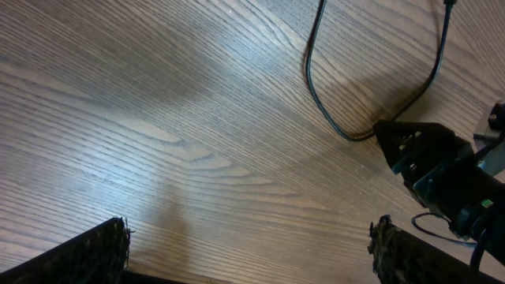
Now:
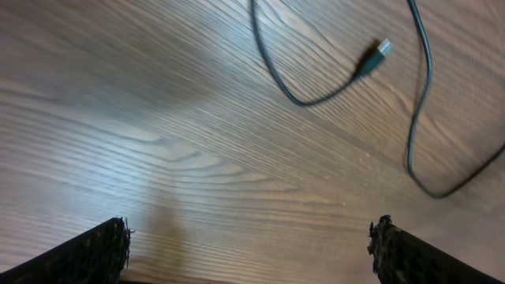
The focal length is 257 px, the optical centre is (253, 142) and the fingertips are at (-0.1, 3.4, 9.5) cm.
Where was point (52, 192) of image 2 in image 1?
[80, 183]
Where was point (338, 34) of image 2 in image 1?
[339, 57]
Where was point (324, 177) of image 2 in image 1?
[322, 184]
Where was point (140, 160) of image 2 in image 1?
[161, 158]
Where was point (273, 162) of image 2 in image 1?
[277, 168]
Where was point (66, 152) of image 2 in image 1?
[98, 147]
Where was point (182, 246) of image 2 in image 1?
[189, 242]
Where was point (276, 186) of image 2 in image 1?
[279, 190]
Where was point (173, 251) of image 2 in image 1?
[181, 246]
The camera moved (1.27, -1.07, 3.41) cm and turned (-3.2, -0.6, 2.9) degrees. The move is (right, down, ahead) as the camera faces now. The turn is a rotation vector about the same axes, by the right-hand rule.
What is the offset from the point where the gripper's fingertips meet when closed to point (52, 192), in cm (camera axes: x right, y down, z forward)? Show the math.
Match in image 1: (80, 183)
Lens distortion: small
Corrected for the turn = (80, 183) rotated by (3.2, 0.6, -2.9) degrees = (87, 177)
Parallax in x = 87 - 52 = 35 px
Pixels from centre = 87 - 253 = -166 px
Depth = (focal length * move right - pixels from centre * move ahead) / parallax = (257 * 1.27 - (-166) * 3.41) / 35 = (326.39 - (-566.06)) / 35 = 892.45 / 35 = 25.5 cm
Right of the camera ≈ -20.2 cm
Down from the camera ≈ 5.1 cm
From the fingertips = (right, down, depth) - fingertips = (-20.2, 5.1, 25.5) - (-0.1, 3.4, 9.5) = (-20.1, 1.7, 16.0) cm
Would the fingertips close on that exact spot? no
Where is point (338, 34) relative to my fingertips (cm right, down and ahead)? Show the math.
Match in image 1: (339, 57)
Lens distortion: small
Corrected for the turn = (339, 57) rotated by (3.2, 0.6, -2.9) degrees = (339, 36)
Parallax in y = 36 - 34 = 2 px, too small to triangulate
Estimated depth ≈ 25.2 cm
Right of the camera = (x - centre x) * depth / focal length = (338 - 253) * 25.2 / 257 = 8.3 cm
Down from the camera = (y - centre y) * depth / focal length = (34 - 142) * 25.2 / 257 = -10.6 cm
From the fingertips = (right, down, depth) - fingertips = (8.3, -10.6, 25.2) - (-0.1, 3.4, 9.5) = (8.4, -14.0, 15.7) cm
Would the fingertips close on that exact spot? no
